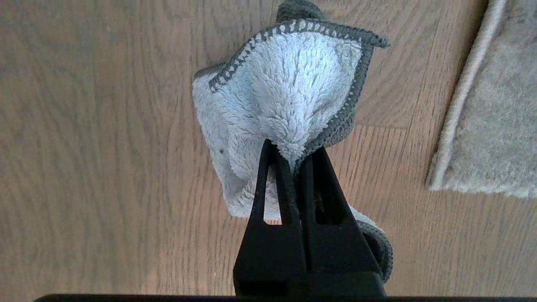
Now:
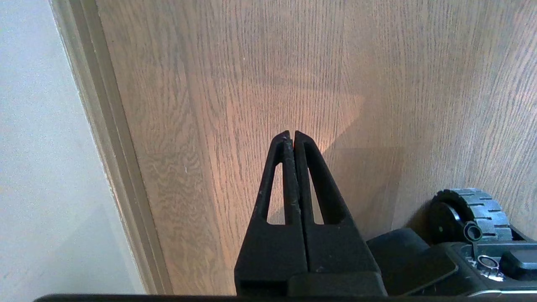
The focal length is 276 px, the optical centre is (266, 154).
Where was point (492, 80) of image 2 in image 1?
out of view
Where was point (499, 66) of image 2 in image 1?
out of view
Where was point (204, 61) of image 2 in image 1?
[146, 269]
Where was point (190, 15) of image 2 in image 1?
[132, 206]
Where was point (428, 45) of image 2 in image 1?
[488, 279]
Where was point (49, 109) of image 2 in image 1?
out of view
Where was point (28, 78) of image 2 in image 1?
out of view
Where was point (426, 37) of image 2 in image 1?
[488, 270]
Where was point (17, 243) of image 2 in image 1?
out of view
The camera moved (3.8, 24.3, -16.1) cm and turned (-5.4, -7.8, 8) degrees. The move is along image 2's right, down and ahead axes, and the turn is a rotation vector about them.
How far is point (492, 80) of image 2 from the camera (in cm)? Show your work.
Same point in image 1: out of view, so can't triangulate
Estimated depth ≈ 45.1 cm
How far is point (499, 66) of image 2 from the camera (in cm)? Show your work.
Same point in image 1: out of view, so can't triangulate
Estimated depth ≈ 44.2 cm
